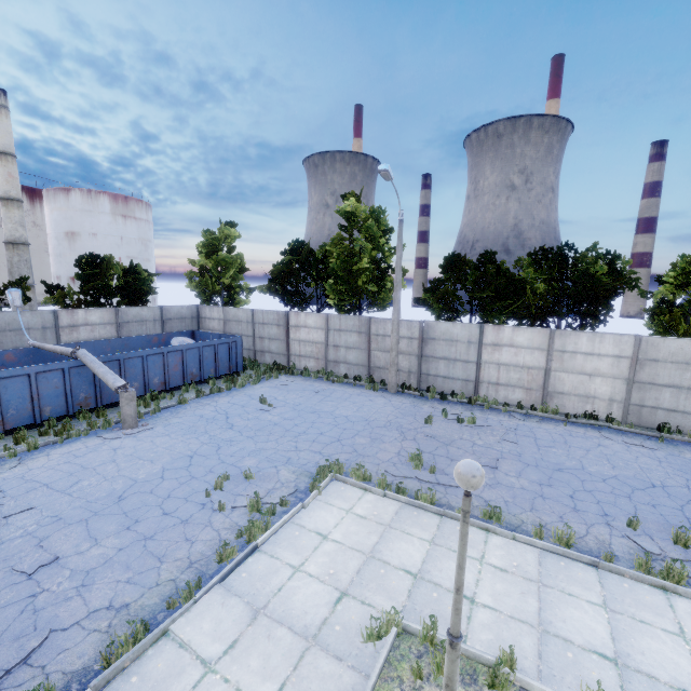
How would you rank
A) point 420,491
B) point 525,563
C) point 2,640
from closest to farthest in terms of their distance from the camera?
1. point 2,640
2. point 525,563
3. point 420,491

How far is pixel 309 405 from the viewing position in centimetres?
1562

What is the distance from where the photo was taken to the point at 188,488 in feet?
29.6

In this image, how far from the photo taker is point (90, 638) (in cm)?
517

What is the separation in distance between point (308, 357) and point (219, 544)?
15.0 m

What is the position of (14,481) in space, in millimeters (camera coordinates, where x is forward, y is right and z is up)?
(9156, -8770, -3591)

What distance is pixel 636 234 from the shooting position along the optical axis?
78.9m

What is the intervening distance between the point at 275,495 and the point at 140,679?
4.35m

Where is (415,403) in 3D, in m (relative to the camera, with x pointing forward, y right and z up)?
(16.30, 3.28, -2.72)

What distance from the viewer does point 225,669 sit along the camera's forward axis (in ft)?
15.7

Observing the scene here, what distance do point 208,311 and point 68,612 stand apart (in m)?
21.9

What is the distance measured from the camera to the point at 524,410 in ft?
50.0

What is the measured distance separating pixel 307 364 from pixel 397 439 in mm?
10662

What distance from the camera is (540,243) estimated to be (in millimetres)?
79500

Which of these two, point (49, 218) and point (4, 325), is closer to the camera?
point (4, 325)

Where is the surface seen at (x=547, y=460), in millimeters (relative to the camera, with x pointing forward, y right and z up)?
(11055, 6477, -3679)

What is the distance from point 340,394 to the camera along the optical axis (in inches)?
682

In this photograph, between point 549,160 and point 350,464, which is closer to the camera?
point 350,464

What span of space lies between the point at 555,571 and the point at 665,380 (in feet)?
36.6

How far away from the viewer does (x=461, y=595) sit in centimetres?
388

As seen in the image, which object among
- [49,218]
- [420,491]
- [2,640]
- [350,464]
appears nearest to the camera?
[2,640]

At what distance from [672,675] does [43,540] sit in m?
11.1

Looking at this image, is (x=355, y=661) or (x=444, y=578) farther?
(x=444, y=578)
